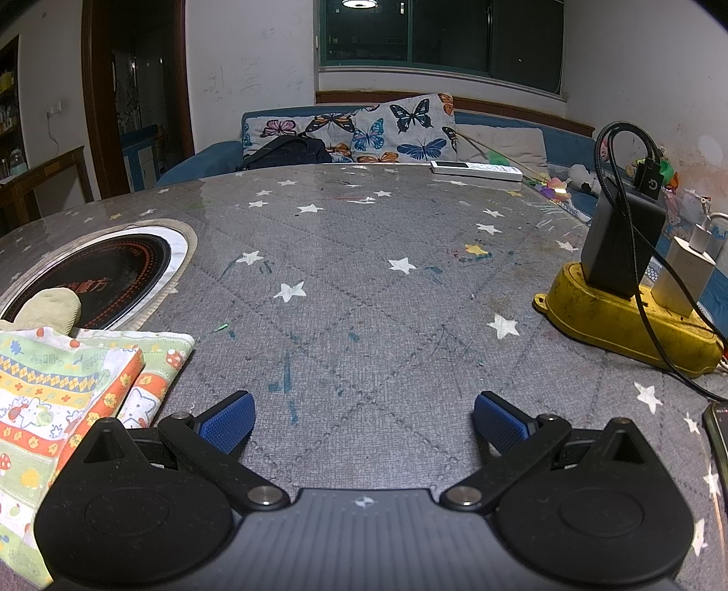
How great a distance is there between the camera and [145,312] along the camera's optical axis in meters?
0.22

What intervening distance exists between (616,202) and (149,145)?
12.149 feet

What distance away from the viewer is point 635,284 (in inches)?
5.96

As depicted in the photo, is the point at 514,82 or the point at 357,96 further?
the point at 514,82

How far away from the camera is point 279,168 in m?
0.52

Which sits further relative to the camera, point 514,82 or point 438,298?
point 514,82

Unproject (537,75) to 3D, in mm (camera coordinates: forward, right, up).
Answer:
(2078, 1454, 2063)

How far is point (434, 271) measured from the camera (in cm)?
26.1

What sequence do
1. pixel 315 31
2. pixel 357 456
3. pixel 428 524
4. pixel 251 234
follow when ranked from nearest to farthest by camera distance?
pixel 428 524 < pixel 357 456 < pixel 251 234 < pixel 315 31

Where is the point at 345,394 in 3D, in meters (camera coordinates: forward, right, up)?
(0.168, -0.012, -0.040)

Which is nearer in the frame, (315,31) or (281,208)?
(281,208)

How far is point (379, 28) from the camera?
6.151 feet

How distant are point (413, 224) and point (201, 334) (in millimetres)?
231

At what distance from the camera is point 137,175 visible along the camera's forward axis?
2.38 metres

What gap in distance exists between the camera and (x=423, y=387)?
17.2 cm

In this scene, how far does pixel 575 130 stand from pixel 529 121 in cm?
45.5

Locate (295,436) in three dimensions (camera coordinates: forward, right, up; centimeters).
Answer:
(14.7, -3.4, -5.6)

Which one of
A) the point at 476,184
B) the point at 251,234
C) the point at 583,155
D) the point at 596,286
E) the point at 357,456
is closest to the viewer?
the point at 357,456

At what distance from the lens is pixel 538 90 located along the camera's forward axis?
6.795 ft

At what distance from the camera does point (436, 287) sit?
0.802ft

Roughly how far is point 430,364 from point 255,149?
1718 millimetres

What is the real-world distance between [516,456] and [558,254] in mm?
296

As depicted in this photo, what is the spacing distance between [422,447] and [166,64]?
468.1 cm
